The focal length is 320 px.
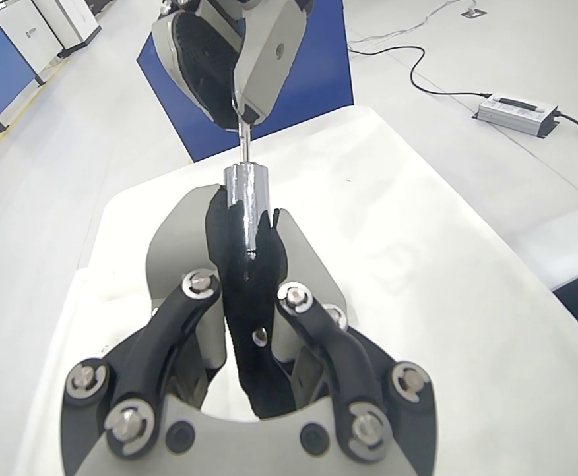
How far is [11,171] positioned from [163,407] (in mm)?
3404

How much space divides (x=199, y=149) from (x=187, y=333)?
704 mm

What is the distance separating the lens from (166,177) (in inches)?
25.76

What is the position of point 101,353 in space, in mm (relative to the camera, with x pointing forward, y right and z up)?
(380, -236, -147)

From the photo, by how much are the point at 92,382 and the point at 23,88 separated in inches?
217.68

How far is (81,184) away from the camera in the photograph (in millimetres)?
1929

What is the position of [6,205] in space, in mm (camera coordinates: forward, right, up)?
(2034, -2079, 230)

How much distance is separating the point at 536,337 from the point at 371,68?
6.622 ft

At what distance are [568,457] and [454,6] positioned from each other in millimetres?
2840

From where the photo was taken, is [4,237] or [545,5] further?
[545,5]

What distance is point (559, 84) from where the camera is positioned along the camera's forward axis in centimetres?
146.6

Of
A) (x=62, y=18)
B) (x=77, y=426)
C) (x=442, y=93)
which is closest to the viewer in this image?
(x=77, y=426)

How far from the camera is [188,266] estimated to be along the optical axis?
93 mm

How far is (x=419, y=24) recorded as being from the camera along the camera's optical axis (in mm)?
2157

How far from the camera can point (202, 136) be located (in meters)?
0.693

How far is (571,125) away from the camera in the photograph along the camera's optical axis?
1.295 meters

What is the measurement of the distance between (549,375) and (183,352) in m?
0.351

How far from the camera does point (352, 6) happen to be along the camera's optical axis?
2717 millimetres

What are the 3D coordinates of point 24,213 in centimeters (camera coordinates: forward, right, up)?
(188.2, -176.9, 15.2)

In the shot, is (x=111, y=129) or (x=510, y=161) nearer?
(x=510, y=161)

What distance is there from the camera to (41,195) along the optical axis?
1.982 m

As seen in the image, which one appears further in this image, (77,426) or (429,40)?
(429,40)

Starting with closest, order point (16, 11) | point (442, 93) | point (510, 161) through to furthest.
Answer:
1. point (510, 161)
2. point (442, 93)
3. point (16, 11)
